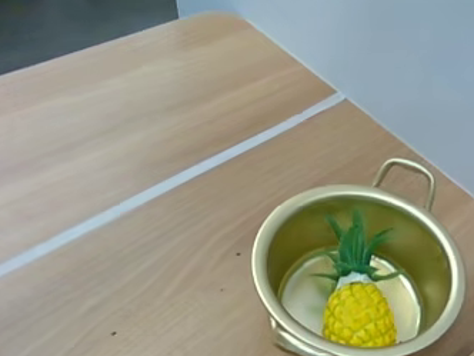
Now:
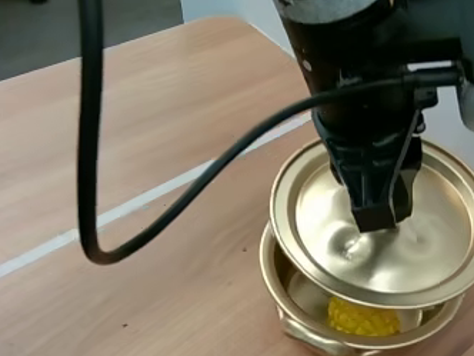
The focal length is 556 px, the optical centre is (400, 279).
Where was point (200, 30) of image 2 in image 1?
[193, 27]
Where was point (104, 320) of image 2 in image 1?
[93, 329]
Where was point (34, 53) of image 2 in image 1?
[31, 47]
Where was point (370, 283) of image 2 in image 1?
moved
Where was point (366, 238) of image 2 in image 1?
moved
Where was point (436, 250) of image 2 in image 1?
moved
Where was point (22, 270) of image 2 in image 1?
[8, 277]
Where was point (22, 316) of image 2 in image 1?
[7, 324]
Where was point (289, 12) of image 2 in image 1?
moved
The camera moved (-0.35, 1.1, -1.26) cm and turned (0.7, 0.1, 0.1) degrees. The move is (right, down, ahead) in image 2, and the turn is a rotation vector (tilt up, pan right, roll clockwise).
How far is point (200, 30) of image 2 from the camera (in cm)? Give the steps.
Same point in image 1: (193, 27)
Lens distortion: small
Corrected for the turn = (193, 27) rotated by (-0.7, -0.1, -0.1) degrees = (193, 35)
Shift in x = 193 - 200 = -7 px, too small to triangulate
Depth ~ 68.6 cm
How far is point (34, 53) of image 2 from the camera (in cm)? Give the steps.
Same point in image 1: (31, 47)
Lens distortion: too large to triangulate
Depth ~ 165.0 cm
